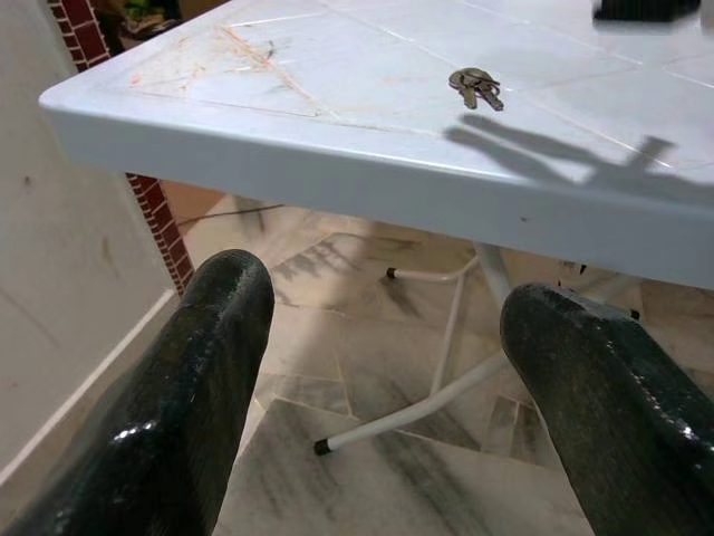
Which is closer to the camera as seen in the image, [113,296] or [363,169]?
[363,169]

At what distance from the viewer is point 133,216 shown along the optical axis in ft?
2.92

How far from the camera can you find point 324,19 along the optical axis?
0.41 meters

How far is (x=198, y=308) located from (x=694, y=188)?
0.717 feet

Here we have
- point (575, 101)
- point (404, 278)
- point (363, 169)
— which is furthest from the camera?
point (404, 278)

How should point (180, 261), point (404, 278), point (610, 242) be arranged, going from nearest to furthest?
1. point (610, 242)
2. point (180, 261)
3. point (404, 278)

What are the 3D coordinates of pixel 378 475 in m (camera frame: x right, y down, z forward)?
(0.036, 0.385, 0.833)

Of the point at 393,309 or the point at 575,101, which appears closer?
the point at 575,101

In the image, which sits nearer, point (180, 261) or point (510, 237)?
point (510, 237)

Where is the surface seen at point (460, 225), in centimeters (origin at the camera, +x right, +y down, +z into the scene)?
(5.3, -2.3, 23.5)

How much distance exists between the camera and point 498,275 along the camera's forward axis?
1.578ft

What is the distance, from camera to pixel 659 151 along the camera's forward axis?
0.22 meters

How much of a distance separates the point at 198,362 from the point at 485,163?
0.624 ft

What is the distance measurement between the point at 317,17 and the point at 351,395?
0.71 m

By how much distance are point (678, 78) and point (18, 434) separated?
40.07 inches

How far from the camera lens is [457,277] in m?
1.13

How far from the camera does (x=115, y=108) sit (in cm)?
28.1

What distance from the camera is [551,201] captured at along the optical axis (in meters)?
0.21

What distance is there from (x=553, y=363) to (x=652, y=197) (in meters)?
0.15

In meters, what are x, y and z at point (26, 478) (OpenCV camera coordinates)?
(-0.595, 0.374, 0.795)

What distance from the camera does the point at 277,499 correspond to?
80.9 centimetres

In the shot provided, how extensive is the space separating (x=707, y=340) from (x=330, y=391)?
84.2 centimetres

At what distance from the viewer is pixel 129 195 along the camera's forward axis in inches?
34.16
